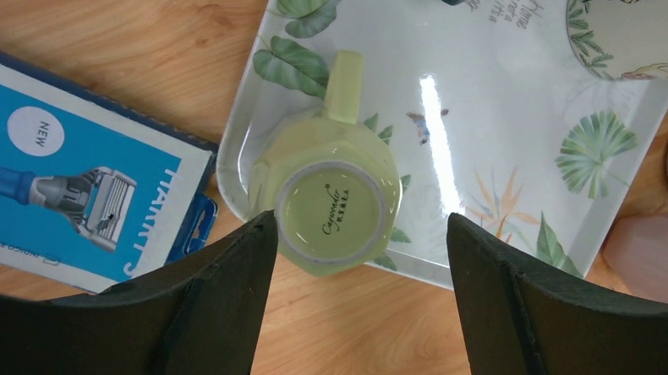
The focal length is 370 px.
Treating the image as a 2D array with row 0 at the bottom, is the mug at (325, 180) in a higher-numbered row than the handle at (342, 102)? Answer: no
Viewing this photo on a small screen that starts at the top and scrolls down, which of the mug at (325, 180) or the handle at (342, 102) comes into view first? Answer: the handle
